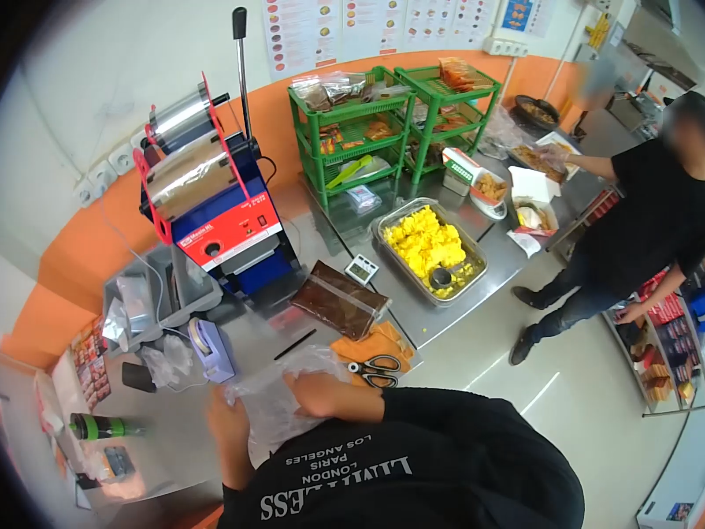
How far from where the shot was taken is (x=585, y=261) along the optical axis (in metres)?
1.093

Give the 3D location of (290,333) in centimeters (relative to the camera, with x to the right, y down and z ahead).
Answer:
(-26.1, 28.3, 108.2)

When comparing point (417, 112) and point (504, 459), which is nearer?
point (504, 459)

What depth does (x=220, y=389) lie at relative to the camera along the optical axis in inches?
18.14

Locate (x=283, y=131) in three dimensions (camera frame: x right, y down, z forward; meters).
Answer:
(-0.231, -0.431, 0.783)

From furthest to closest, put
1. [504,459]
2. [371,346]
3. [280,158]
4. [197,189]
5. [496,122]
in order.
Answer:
[496,122] → [280,158] → [371,346] → [197,189] → [504,459]

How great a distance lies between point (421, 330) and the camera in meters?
0.666

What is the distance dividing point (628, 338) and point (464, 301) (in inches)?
70.95

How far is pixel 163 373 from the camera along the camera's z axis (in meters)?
0.598

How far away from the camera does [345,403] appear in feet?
1.299

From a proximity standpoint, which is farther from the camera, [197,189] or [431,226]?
[431,226]

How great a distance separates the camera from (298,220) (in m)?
1.035

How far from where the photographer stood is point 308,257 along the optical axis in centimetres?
109.0

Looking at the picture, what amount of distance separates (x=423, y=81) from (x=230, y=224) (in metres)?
0.681

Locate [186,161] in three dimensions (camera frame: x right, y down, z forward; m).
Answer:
(-0.237, -0.144, 0.308)

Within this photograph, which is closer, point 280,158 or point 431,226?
point 431,226

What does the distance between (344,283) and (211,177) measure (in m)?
0.447

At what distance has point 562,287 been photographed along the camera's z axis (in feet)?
3.972

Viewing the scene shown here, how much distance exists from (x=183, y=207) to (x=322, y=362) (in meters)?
0.352

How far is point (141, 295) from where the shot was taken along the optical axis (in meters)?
0.658

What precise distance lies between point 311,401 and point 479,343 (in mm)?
1543

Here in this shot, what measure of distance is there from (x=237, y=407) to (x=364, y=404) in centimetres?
25.4

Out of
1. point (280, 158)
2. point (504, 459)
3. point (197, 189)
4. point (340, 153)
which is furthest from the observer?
point (280, 158)
